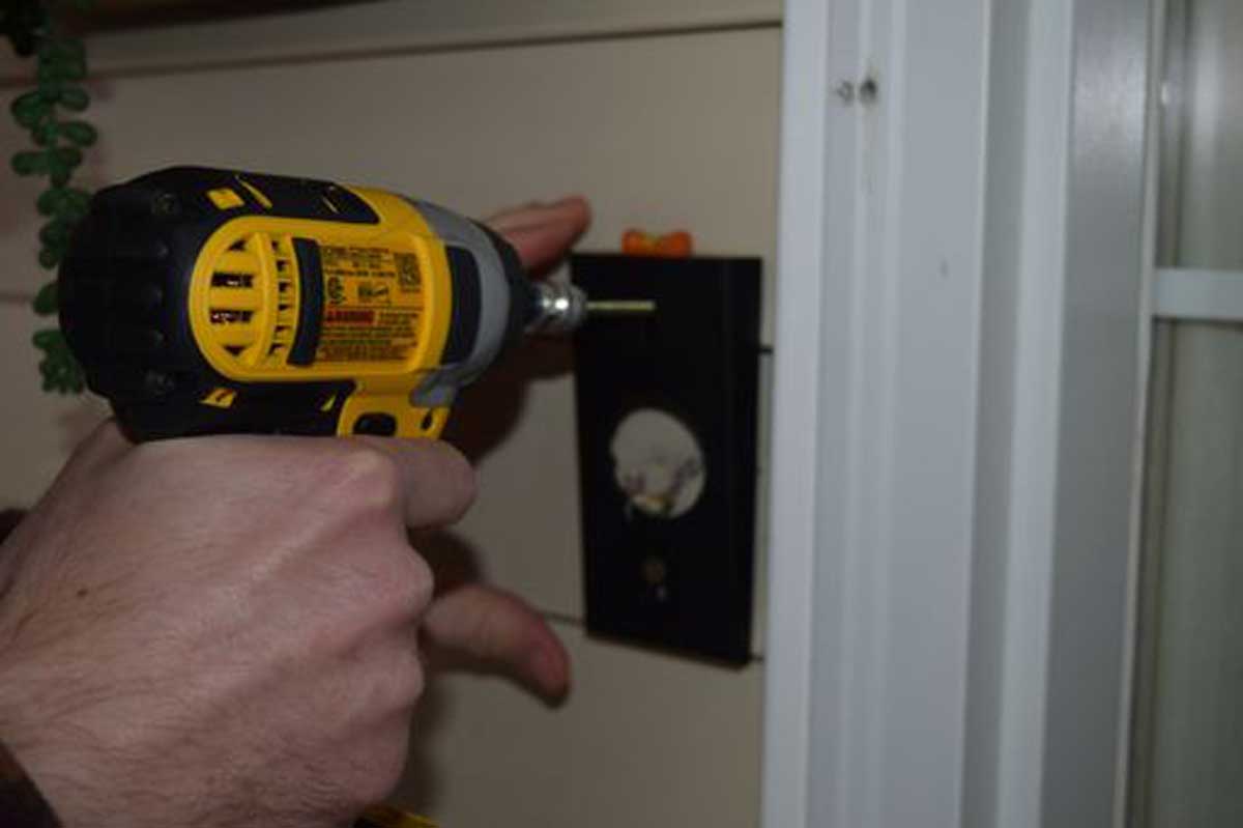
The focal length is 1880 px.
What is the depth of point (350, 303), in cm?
57.5
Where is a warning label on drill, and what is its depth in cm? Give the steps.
Pixel: (369, 305)
Endpoints: (366, 361), (374, 248)
Size in pixels = sqrt((374 - 366)^2 + (361 - 248)^2) = 113 px
Physical size: about 3.5 cm
Depth = focal length * physical size / size in pixels = 1880 * 3.5 / 113 = 58.2 cm
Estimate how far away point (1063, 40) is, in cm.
58.6
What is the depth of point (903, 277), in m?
0.590
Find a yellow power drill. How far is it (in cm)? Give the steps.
Pixel: (292, 311)
Endpoints: (58, 286), (645, 311)
Size in pixels = sqrt((645 - 58)^2 + (311 - 286)^2) = 588 px
Physical size: about 17.7 cm
Depth = focal length * physical size / size in pixels = 1880 * 17.7 / 588 = 56.6 cm
